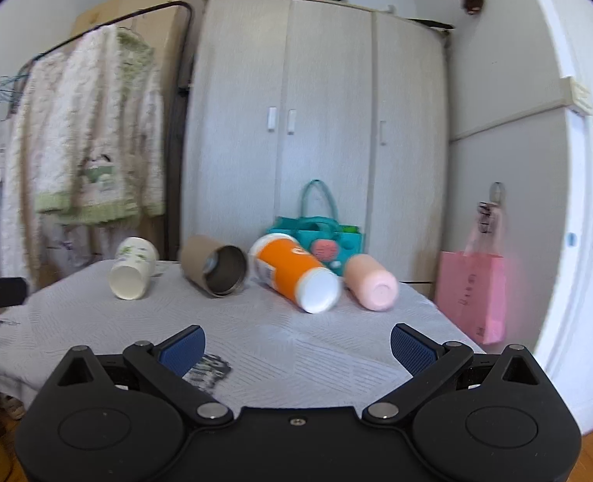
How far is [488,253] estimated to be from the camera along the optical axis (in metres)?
0.753

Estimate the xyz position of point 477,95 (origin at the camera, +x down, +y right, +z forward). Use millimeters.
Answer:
(-567, 678, 836)

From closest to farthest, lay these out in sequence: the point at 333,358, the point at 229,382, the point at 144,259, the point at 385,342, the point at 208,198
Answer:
1. the point at 229,382
2. the point at 333,358
3. the point at 385,342
4. the point at 144,259
5. the point at 208,198

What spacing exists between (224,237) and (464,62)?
1.203 metres

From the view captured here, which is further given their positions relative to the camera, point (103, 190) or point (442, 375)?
point (103, 190)

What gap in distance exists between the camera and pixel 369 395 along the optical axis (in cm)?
19.4

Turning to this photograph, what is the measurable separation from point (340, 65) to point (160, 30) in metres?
0.801

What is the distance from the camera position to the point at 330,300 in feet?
1.192

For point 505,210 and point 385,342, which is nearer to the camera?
point 385,342

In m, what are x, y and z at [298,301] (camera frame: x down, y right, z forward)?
(0.073, 0.003, 0.345)

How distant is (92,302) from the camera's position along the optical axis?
30.0 cm

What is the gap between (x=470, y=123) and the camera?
0.906 m

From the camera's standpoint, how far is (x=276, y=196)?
1012 millimetres

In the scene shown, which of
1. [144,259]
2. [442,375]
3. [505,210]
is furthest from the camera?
[505,210]

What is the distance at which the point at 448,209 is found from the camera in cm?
108.8

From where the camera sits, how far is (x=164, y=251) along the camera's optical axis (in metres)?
1.207

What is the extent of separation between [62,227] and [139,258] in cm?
98.1

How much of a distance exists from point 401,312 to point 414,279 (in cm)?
84.2

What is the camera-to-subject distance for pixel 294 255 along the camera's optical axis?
1.262 ft

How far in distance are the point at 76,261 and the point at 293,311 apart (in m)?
1.225

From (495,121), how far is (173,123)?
1287 millimetres

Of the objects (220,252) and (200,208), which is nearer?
(220,252)

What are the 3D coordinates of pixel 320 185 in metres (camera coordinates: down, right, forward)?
(-0.197, 0.083, 1.011)
